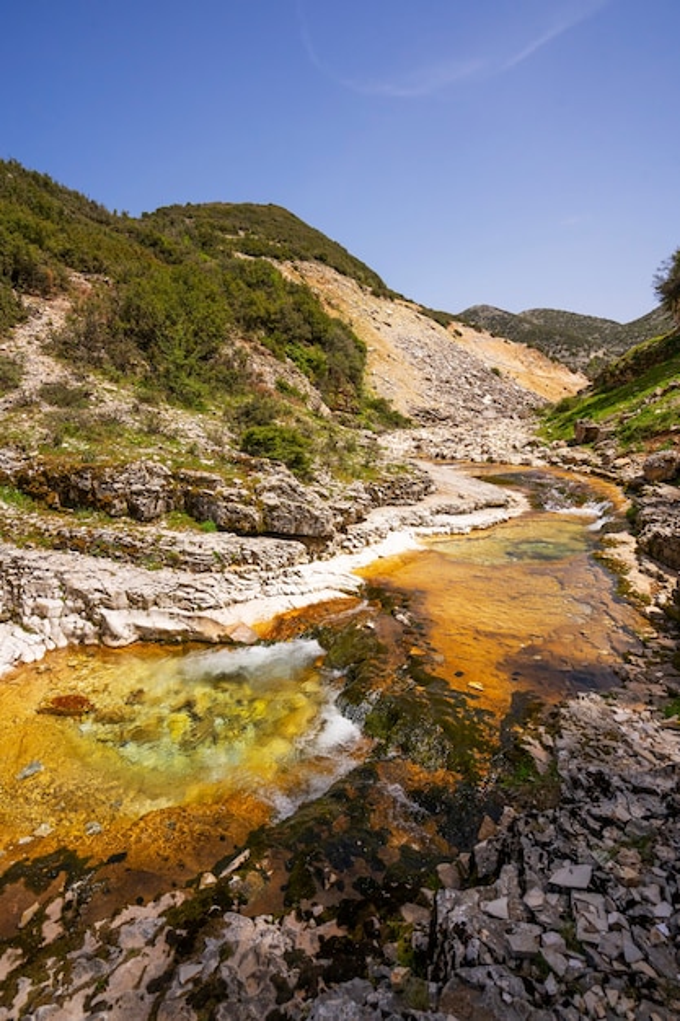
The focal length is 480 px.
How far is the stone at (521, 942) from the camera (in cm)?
423.4
